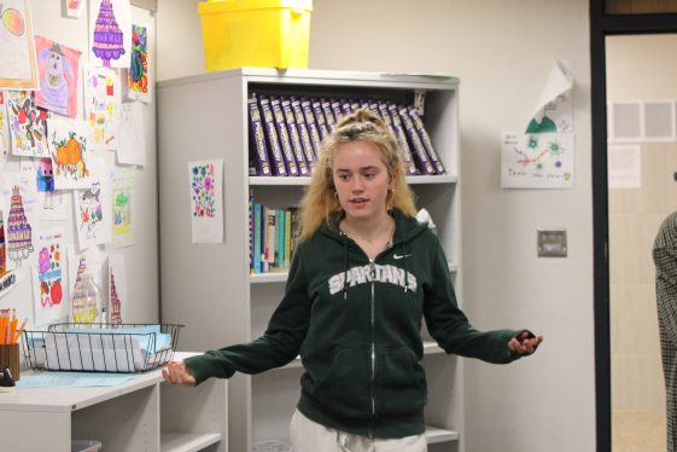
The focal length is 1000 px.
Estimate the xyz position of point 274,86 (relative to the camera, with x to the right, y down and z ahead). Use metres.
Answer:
(-0.23, -0.51, 3.67)

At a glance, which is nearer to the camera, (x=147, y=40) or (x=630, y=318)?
(x=147, y=40)

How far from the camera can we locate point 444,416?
3.88m

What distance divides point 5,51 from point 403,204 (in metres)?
1.19

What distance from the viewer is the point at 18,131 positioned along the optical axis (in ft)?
9.31

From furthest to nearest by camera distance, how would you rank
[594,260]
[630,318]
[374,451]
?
[630,318]
[594,260]
[374,451]

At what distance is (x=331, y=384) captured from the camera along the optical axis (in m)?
2.19

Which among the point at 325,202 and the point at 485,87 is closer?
the point at 325,202

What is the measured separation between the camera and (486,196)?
13.8 ft

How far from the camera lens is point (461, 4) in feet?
13.8

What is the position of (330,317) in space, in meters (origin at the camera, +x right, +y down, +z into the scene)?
(-0.02, 0.20, 2.22)

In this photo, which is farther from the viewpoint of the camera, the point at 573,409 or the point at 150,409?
the point at 573,409

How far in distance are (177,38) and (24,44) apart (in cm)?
119

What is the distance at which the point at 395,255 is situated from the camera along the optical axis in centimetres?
226

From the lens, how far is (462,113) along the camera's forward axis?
422cm

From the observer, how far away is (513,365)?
4.21 m

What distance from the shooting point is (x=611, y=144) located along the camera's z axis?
20.7 feet

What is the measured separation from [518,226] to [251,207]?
1.24 m

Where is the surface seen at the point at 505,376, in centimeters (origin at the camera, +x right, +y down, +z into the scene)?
(70, 63, 423)

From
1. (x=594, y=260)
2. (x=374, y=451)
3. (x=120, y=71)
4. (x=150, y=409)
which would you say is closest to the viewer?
(x=374, y=451)

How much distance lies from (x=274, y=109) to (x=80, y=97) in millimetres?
725

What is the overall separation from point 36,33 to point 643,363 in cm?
455

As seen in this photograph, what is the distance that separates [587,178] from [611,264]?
7.62 ft
